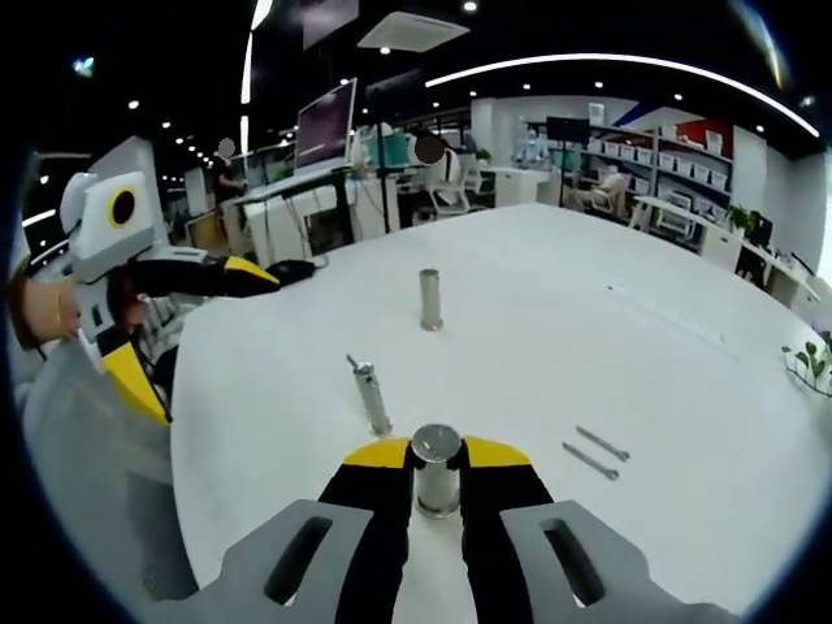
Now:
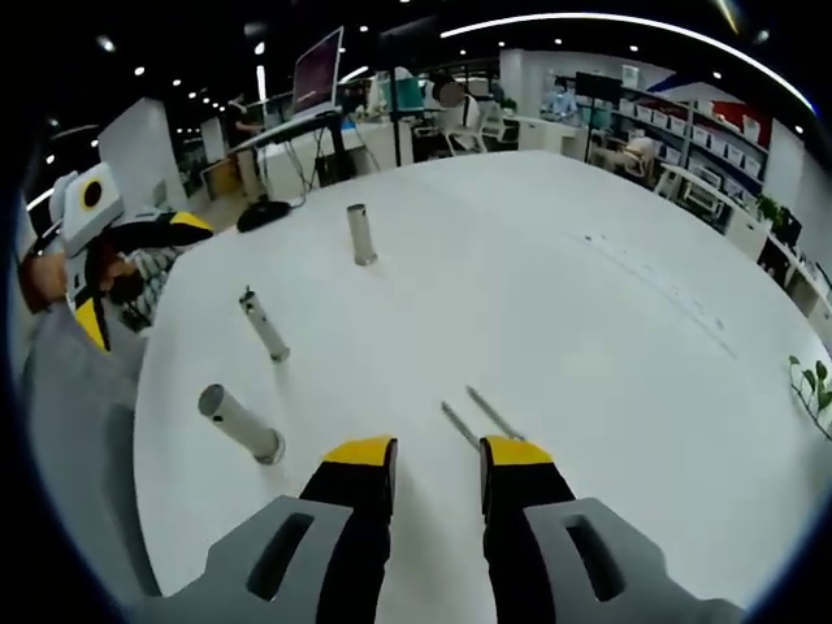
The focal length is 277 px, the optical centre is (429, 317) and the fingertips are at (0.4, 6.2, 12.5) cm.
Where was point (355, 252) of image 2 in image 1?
[422, 317]
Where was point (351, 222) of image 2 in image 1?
[422, 287]
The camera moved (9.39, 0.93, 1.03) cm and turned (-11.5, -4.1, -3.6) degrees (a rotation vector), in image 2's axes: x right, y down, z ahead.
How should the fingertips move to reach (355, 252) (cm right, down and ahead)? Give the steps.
Same point in image 1: (422, 317)
Lens distortion: small
Corrected for the turn = (422, 317) rotated by (11.5, 4.1, 3.6) degrees = (444, 261)
Parallax in x = 444 - 355 = 89 px
Pixels from centre = 444 - 429 = 15 px
Depth = (focal length × move right - pixels from centre × move ahead) / parallax = (277 × 9.39 - 15 × 1.03) / 89 = (2601.03 - 15.45) / 89 = 2585.58 / 89 = 29.1 cm
Right of the camera ≈ -8.1 cm
Down from the camera ≈ -7.1 cm
From the fingertips = (right, down, depth) - fingertips = (-8.1, -7.1, 29.1) - (0.4, 6.2, 12.5) = (-8.5, -13.3, 16.6) cm
Would closing now pinch that exact spot? no
